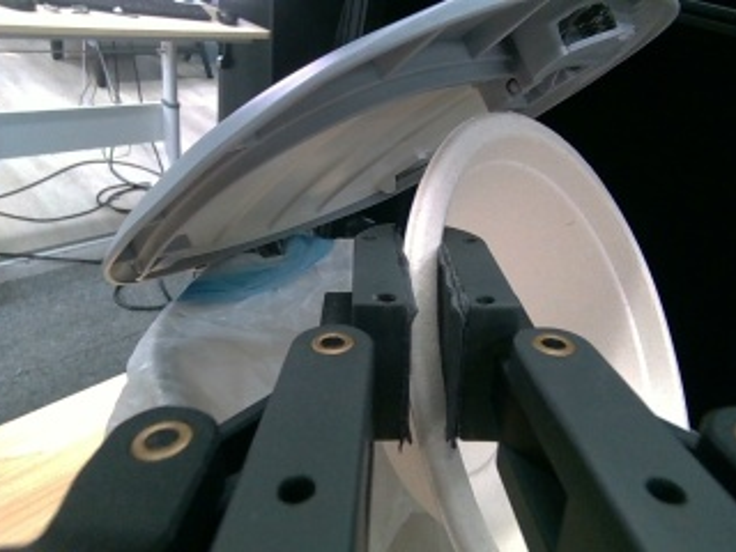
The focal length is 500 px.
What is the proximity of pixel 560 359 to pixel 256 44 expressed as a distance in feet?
6.21

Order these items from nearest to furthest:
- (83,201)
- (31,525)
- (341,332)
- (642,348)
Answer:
(341,332) < (642,348) < (31,525) < (83,201)

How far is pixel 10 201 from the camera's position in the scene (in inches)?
74.31

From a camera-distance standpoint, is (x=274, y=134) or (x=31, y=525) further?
(x=31, y=525)

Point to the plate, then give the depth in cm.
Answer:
(548, 256), 20.6 cm

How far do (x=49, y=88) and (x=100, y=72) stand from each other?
1.377ft

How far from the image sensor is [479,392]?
86 millimetres

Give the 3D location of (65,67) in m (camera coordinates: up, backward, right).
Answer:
(1.292, -3.129, -1.874)

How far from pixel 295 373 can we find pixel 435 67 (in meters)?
0.08

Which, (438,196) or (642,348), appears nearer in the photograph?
(438,196)

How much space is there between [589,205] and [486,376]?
144 millimetres

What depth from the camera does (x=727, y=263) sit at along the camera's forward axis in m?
0.91

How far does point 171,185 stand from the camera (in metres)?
0.12

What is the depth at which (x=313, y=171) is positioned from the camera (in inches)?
8.22

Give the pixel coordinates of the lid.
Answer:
(355, 127)

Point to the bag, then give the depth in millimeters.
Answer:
(242,334), 246 millimeters

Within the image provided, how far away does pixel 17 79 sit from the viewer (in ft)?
9.17

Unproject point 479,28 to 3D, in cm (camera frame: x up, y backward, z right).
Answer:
(5.8, -11.6, 2.6)

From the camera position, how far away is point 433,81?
118 millimetres

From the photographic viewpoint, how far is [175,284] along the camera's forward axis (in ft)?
5.43
